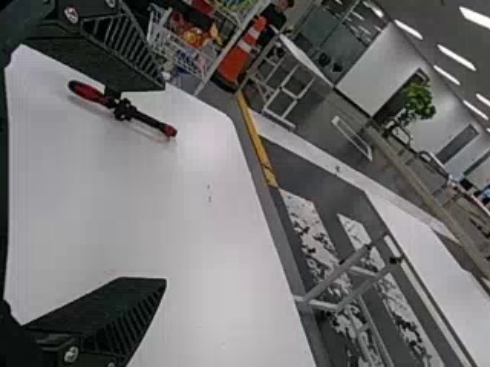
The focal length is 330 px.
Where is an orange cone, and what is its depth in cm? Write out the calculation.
Location: (235, 61)
Endpoints: (225, 81), (251, 26)
Apparent size = sqrt((251 - 225)^2 + (81 - 26)^2) = 61 px
Actual size: about 59.9 cm
Depth = focal length * actual size / apparent size = 330 * 59.9 / 61 = 324.0 cm
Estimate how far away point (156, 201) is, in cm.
53.9
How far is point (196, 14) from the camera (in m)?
0.579
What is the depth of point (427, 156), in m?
7.420
